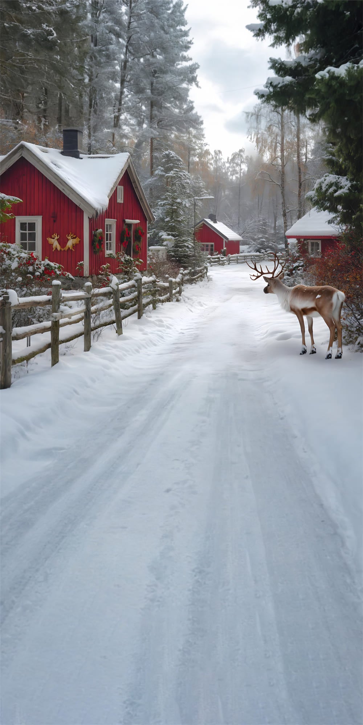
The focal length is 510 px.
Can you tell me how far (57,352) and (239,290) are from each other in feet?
65.1

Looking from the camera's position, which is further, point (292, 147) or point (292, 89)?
point (292, 147)

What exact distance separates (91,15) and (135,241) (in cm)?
2097

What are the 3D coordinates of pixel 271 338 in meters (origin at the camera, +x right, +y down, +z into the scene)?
(2.02, -0.55, 11.55)

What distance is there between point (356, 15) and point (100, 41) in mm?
31284

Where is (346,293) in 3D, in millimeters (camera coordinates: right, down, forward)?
(2991, -1260, 9320)

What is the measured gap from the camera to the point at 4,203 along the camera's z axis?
8.01 meters

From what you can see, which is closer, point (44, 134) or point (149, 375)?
point (149, 375)

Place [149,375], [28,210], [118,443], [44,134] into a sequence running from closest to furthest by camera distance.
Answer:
[118,443], [149,375], [28,210], [44,134]

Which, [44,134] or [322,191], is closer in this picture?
[322,191]

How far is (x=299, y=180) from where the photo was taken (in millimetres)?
34188

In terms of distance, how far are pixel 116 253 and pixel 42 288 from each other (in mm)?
8268

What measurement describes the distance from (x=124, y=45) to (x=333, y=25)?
104 feet

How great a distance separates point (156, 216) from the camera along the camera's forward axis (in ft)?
111

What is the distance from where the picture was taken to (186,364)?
9.17 m

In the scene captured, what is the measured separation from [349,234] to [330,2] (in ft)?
15.9

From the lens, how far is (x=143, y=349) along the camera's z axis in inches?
418

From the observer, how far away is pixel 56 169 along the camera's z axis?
17781mm

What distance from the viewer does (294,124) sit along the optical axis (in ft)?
111

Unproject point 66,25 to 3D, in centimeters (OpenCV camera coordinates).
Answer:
(-615, -1807, 2753)

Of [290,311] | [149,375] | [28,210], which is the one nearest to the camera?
[149,375]

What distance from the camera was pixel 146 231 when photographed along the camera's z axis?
24766mm

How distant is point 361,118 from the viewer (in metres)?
8.37
